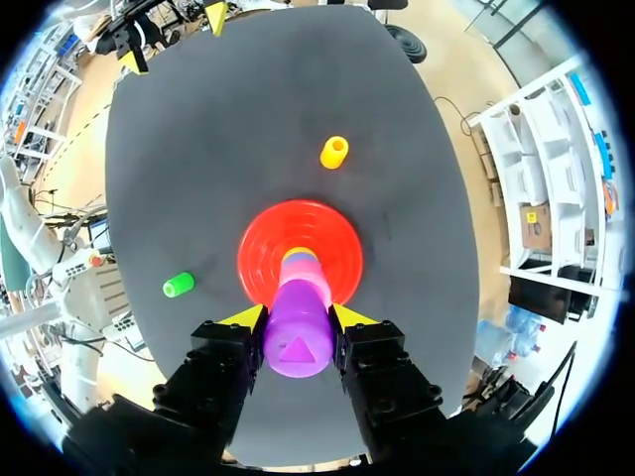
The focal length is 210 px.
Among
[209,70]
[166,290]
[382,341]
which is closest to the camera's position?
[382,341]

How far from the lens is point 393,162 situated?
0.285 meters

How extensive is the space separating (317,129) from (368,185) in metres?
0.113

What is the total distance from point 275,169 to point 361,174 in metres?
0.123

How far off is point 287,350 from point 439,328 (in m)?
0.349

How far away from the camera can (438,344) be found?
29.0 centimetres

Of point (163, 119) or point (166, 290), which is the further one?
point (163, 119)

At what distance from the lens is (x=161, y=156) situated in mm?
284

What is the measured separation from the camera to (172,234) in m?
0.287

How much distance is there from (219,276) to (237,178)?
0.476ft

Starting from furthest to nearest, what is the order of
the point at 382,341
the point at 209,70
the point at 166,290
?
1. the point at 209,70
2. the point at 166,290
3. the point at 382,341

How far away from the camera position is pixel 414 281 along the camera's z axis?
11.36 inches

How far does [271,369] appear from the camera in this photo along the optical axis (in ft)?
0.945

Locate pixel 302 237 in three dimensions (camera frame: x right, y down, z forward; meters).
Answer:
(-0.005, 0.007, 0.264)

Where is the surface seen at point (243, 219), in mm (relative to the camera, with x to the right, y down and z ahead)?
(-87, -17, 287)

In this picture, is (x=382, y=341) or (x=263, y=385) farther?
(x=263, y=385)

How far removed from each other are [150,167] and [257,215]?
228 millimetres

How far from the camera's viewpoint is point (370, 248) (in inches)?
11.33

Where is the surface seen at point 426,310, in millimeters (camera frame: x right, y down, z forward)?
(199, 131, 289)

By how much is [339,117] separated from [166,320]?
17.66 inches

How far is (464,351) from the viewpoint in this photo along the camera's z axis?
29.0 cm

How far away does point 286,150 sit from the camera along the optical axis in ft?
0.935

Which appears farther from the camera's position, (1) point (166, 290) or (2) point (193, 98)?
(2) point (193, 98)
